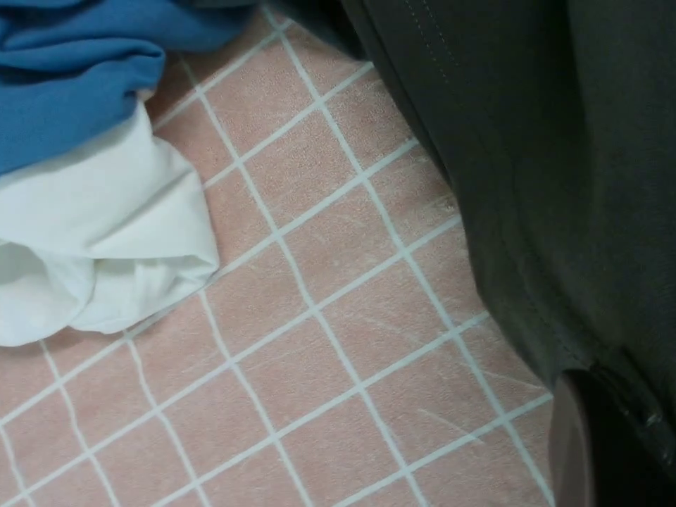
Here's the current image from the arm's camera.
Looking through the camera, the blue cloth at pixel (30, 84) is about 259 mm away.
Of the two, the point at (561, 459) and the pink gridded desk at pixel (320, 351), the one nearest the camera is the point at (561, 459).
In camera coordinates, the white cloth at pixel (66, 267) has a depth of 292 mm.
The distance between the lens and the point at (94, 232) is 276 mm.
